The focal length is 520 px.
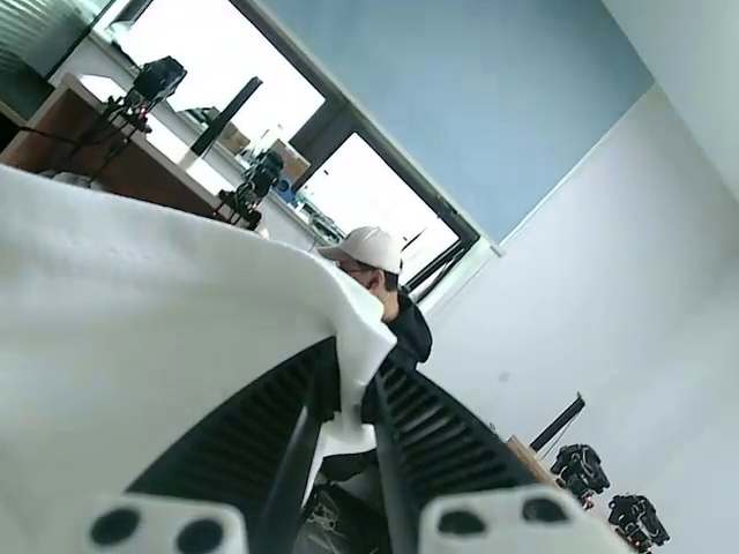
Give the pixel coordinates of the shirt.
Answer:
(139, 300)

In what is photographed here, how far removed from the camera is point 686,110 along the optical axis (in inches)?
127.05

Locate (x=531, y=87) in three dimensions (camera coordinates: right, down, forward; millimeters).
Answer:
(892, -1132, 3105)

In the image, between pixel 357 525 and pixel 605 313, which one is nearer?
pixel 357 525

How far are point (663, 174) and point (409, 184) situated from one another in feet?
5.379

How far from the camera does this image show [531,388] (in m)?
3.523

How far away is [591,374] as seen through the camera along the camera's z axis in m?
3.552

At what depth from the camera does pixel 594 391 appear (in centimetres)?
356.6

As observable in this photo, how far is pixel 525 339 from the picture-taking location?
347.6 cm

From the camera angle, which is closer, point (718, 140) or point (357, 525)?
point (357, 525)

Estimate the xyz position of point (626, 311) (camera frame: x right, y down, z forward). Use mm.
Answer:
(1646, 226, 3513)

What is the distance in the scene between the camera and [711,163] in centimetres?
339.0

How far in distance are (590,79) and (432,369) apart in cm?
204.7

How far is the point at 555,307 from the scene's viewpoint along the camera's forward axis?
3.464 m

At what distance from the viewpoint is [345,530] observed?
2.304 meters

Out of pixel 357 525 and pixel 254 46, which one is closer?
pixel 357 525

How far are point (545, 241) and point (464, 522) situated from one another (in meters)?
3.479

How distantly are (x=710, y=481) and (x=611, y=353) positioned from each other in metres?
1.194
